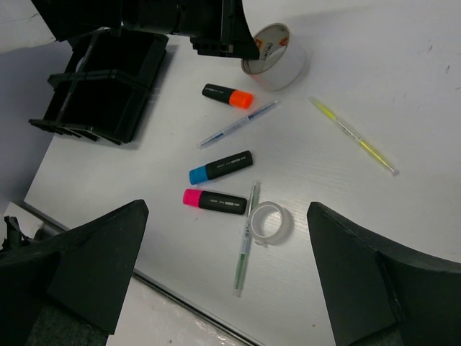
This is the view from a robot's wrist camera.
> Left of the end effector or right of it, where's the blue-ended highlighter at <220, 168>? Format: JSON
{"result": "left"}
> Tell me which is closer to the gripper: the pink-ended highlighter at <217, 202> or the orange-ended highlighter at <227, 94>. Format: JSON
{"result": "pink-ended highlighter"}
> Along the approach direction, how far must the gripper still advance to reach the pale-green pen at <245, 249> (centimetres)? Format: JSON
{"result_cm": 8.1}
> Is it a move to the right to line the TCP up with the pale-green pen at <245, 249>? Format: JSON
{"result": true}
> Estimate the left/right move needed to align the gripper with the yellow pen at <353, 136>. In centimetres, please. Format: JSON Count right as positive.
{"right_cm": 15.0}
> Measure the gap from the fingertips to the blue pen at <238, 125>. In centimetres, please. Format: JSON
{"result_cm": 31.4}
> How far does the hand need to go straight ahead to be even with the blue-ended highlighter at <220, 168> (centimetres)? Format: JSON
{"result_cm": 19.4}
